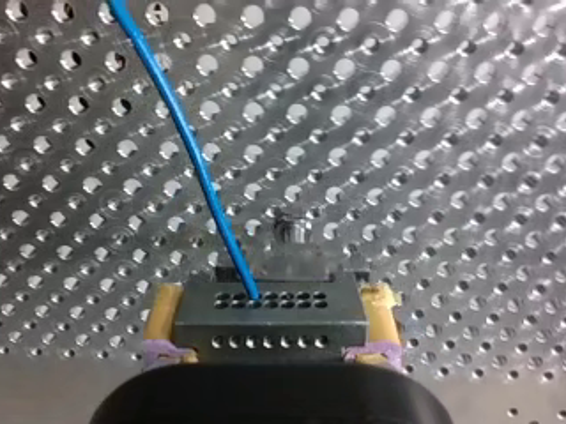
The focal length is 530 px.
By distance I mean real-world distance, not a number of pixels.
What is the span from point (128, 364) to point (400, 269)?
6.68 inches

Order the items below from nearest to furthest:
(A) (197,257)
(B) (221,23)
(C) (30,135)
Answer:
(B) (221,23) < (C) (30,135) < (A) (197,257)

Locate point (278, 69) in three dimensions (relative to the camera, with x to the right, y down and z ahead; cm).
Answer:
(-0.2, -6.2, 23.5)

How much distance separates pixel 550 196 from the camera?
0.260 m

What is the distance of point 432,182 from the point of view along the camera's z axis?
25.8 cm

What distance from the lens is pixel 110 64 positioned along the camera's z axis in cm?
23.6

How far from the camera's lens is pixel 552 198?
0.260 m

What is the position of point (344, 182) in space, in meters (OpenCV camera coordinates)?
(0.029, -0.014, 0.259)

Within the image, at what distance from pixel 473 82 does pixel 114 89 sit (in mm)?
158

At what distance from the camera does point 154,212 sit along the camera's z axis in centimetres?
26.8

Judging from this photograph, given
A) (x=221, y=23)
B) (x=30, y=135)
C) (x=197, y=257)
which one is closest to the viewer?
(x=221, y=23)

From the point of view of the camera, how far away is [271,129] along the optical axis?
9.75 inches

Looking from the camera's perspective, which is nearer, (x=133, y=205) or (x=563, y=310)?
(x=133, y=205)

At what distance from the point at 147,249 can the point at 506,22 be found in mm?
198

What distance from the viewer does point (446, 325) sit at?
0.969ft

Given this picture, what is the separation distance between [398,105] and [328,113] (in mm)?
31

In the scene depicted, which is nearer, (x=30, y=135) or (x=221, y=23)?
(x=221, y=23)

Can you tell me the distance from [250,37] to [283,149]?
0.052 meters

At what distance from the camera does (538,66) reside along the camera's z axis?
0.763 ft

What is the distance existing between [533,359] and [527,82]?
0.163m

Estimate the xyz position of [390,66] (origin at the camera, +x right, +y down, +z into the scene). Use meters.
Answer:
(0.046, -0.063, 0.233)

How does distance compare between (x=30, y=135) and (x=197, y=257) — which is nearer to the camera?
(x=30, y=135)

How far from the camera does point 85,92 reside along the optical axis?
241mm
